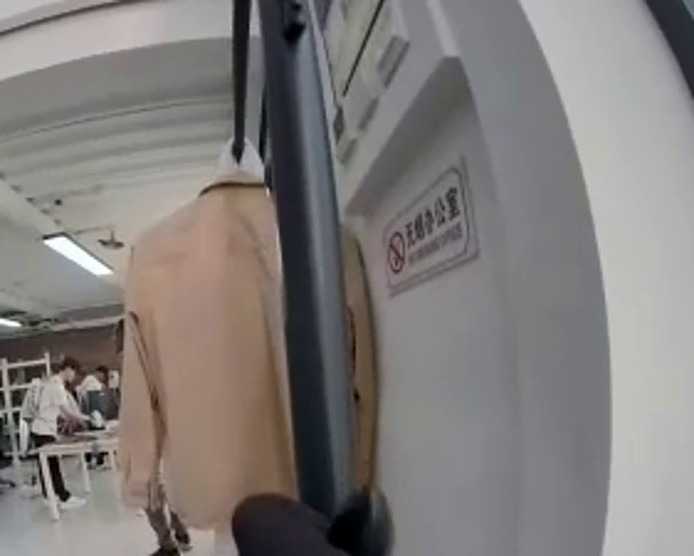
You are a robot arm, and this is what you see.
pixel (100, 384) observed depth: 386.1 cm
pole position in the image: (302, 176)
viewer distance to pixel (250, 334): 74.4 cm
